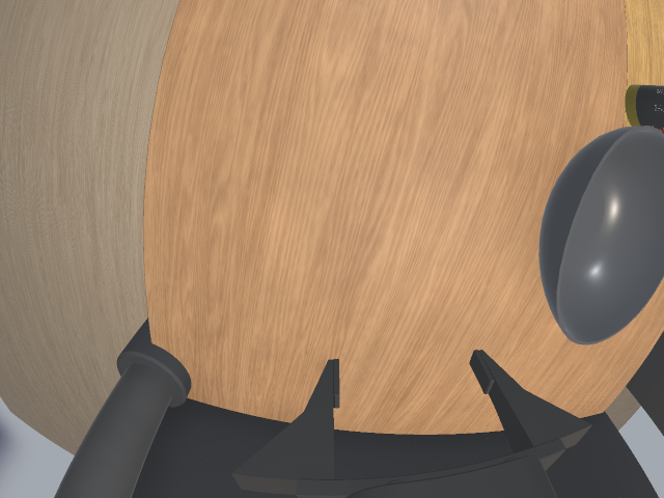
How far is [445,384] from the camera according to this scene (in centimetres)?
28.8

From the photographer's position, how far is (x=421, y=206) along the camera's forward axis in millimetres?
211

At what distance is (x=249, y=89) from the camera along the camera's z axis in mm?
176

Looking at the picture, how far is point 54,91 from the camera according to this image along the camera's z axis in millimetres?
796

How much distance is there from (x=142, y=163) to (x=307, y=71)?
1.093 metres

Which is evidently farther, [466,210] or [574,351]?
[574,351]

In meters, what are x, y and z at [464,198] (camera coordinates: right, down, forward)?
(0.100, -0.038, 0.208)

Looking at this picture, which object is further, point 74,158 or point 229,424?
point 74,158

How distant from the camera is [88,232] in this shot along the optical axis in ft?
3.513

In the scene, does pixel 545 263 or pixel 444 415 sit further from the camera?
pixel 444 415

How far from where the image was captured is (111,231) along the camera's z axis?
3.518ft

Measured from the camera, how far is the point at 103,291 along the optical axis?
1.193m

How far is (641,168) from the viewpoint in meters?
0.157

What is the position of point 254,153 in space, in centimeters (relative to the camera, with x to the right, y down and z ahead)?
(-5.3, -6.6, 19.4)

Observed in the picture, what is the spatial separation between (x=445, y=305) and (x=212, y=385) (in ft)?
0.834

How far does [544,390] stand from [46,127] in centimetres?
189.5

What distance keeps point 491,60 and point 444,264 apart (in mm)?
165
